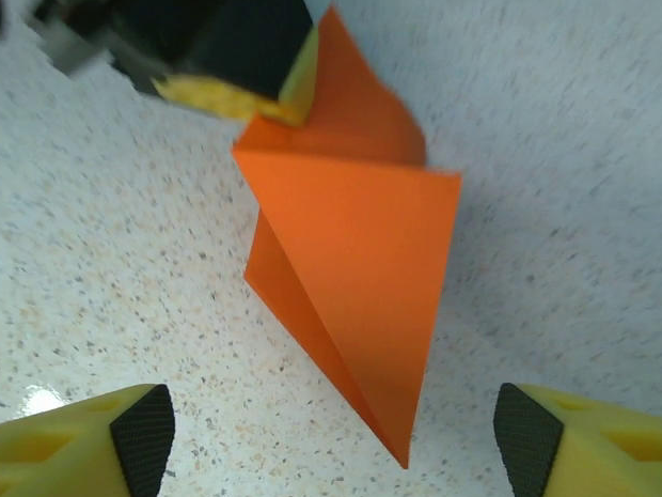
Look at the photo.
Estimate the distance between the camera and the point at [599, 210]. Answer in cm. Answer: 24.0 centimeters
distance camera the point at [130, 227]
Answer in cm. Answer: 24.1 centimeters
What's the extra depth of the point at [557, 353] beyond the point at [233, 33]? Answer in cm. Answer: 8.1 centimeters
From where this photo was taken, how far away is the point at [542, 112]? Answer in cm. Answer: 26.1 centimeters
The point at [599, 210] from the point at [233, 33], distance? Answer in cm. Answer: 21.9 centimeters
I need to know if the point at [544, 445] is closer than 3 centimeters to the camera. Answer: no
Can you tell how far the point at [569, 197] is from the camera? Answer in cm. Answer: 24.3 centimeters
